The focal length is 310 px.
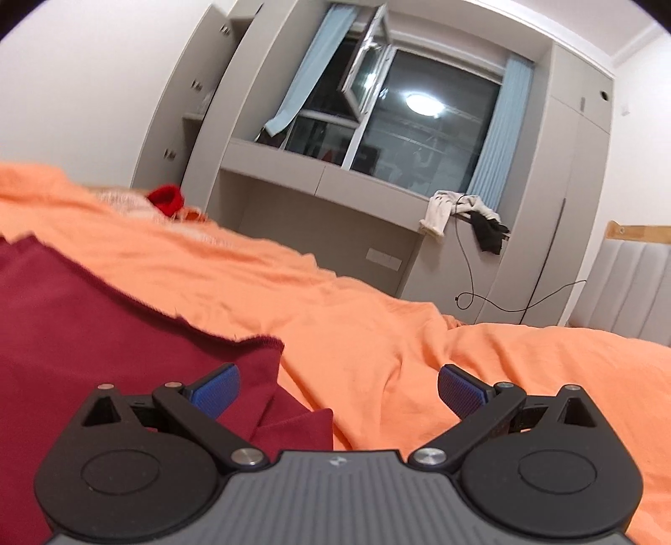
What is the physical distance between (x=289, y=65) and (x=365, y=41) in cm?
66.8

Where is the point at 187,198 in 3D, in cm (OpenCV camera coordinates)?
(-107.8, -66.9, 193.1)

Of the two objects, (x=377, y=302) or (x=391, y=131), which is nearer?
(x=377, y=302)

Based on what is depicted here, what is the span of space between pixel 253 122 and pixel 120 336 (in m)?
2.205

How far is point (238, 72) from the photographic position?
5.634ft

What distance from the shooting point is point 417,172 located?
248.6cm

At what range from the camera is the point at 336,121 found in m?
2.336

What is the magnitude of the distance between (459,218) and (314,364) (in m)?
1.596

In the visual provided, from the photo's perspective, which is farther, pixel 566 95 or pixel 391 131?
pixel 391 131

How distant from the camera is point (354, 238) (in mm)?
2306

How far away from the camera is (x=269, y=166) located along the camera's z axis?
71.33 inches

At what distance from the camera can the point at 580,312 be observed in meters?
1.125

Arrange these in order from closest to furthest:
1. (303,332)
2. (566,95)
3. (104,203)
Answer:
1. (303,332)
2. (104,203)
3. (566,95)

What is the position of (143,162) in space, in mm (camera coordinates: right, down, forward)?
(-1412, -936, 1760)

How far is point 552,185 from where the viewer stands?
1541 mm

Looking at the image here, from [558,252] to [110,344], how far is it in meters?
2.104

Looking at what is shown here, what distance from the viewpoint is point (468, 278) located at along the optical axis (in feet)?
5.615

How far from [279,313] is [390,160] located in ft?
7.963

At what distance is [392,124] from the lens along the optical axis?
2419 millimetres

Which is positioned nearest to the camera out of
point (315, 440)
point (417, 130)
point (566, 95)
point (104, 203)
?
point (315, 440)

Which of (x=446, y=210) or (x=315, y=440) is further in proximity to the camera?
(x=446, y=210)

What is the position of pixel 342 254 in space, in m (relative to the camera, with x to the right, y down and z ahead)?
(0.013, -0.297, 2.341)

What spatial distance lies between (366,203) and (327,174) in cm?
29.5
